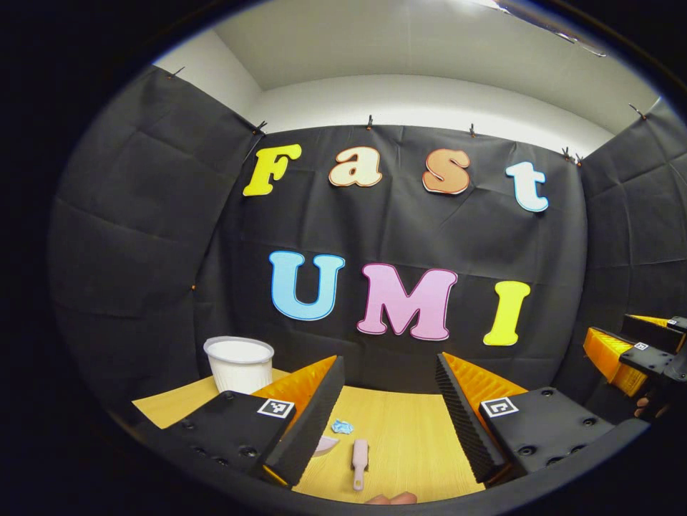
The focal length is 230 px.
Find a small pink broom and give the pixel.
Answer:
(359, 454)

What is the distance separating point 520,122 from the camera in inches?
32.07

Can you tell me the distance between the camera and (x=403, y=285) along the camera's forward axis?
2.749 feet

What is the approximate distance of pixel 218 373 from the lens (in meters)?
0.547

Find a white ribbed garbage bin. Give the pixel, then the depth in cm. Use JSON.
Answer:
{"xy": [240, 364], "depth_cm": 55.5}

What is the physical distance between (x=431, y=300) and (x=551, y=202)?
756mm

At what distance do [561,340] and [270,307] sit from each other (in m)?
1.310

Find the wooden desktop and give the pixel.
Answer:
(408,437)

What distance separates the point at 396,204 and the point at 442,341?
0.651 meters

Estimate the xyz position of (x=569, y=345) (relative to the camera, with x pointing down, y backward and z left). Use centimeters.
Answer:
(43.7, -54.2, -94.5)

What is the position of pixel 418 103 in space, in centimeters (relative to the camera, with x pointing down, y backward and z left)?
(-102.2, -98.6, -37.1)

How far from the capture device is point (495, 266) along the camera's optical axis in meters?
0.760

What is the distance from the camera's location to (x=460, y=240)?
80.8cm

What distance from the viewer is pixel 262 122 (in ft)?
3.973

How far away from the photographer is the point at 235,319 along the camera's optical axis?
1.014m

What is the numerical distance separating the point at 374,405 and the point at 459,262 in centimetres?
72.3

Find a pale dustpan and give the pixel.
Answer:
(323,446)

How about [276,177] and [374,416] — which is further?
[276,177]

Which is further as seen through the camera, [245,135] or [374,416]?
[245,135]

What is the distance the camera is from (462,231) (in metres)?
0.808

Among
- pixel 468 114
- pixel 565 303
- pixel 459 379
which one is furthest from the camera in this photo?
pixel 468 114
